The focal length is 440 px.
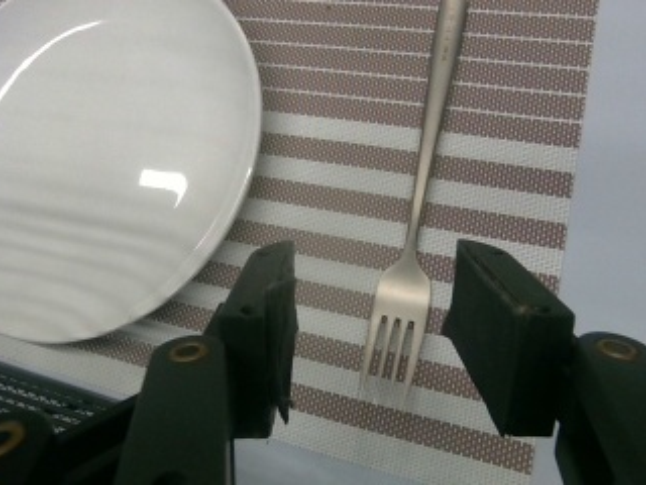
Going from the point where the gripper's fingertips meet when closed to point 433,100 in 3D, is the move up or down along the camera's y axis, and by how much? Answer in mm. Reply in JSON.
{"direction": "up", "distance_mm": 72}

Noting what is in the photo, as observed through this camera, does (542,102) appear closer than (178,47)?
Yes

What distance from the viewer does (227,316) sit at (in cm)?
7.5

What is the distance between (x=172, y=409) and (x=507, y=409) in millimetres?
55

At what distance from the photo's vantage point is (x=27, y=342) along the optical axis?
0.229 metres

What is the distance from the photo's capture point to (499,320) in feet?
0.257

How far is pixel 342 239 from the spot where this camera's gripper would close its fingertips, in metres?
0.090

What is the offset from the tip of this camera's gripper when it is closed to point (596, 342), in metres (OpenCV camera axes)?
(0.033, 0.010, -0.042)

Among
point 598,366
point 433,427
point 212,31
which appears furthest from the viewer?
point 212,31

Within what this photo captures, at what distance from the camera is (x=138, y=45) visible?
23.8 cm

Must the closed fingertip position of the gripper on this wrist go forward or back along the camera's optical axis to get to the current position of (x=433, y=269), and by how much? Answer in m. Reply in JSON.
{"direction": "forward", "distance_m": 0.078}

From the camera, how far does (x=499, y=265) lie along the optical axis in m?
0.089

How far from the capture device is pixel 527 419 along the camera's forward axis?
75 millimetres

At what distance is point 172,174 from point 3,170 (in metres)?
0.107

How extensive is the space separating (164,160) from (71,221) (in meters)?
0.059

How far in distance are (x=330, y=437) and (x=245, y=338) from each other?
13.3 centimetres

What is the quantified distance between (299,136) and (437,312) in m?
0.105

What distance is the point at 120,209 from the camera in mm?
225

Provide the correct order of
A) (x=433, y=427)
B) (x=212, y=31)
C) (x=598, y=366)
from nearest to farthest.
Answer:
1. (x=598, y=366)
2. (x=433, y=427)
3. (x=212, y=31)

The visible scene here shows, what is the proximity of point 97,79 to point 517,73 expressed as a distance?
0.217m

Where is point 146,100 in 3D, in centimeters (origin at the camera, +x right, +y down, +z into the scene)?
(-9.3, -7.5, 23.2)

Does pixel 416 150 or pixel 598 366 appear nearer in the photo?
pixel 598 366

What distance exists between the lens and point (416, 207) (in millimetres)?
192

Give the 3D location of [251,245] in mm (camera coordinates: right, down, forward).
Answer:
(-34, 1, 210)

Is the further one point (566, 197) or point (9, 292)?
point (9, 292)

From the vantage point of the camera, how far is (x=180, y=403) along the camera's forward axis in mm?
59

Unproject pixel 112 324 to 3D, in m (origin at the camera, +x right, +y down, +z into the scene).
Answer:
(-0.096, 0.037, 0.201)
